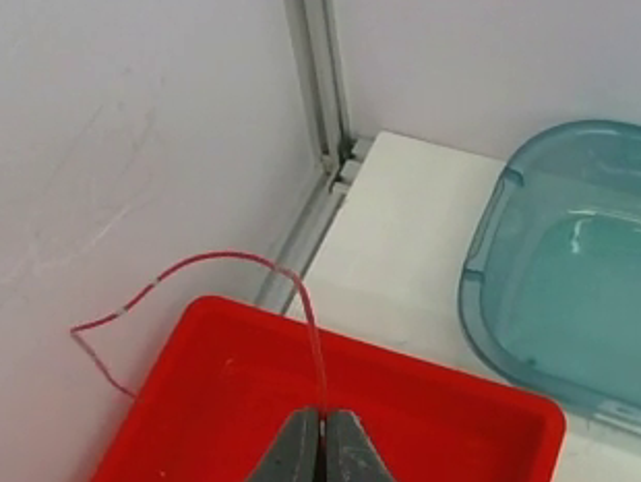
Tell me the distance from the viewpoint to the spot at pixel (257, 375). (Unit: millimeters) 654mm
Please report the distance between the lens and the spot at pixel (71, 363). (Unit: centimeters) 53.0cm
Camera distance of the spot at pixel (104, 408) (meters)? 0.580m
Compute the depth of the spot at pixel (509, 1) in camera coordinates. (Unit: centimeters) 62.0cm
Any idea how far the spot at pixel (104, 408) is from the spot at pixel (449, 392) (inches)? 9.8in
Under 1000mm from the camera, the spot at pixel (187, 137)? yes
